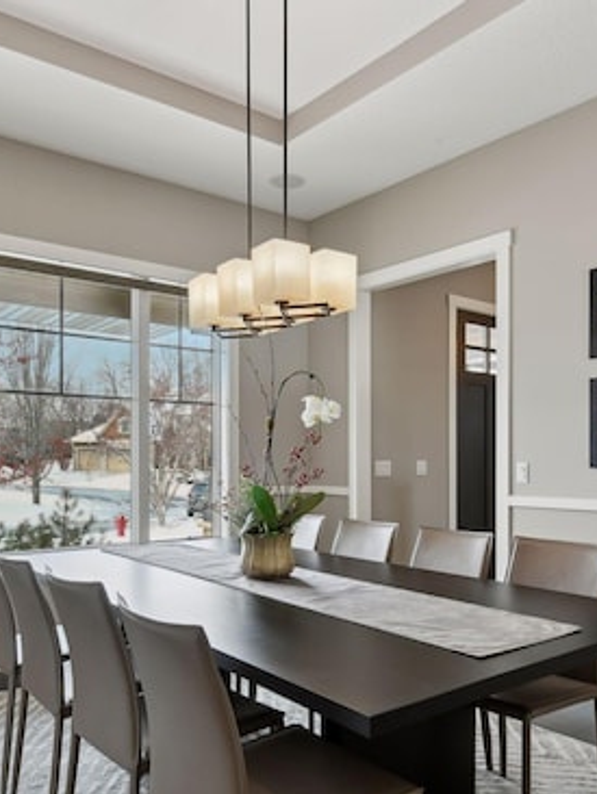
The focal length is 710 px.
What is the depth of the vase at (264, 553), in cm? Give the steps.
Opposite edges: (240, 556), (294, 556)
True size ≈ 19.7 cm
Size in the image = 294 − 240 = 54 px
Distance from the camera = focal length × true size / size in the image = 710 × 19.7 / 54 = 259.0 cm
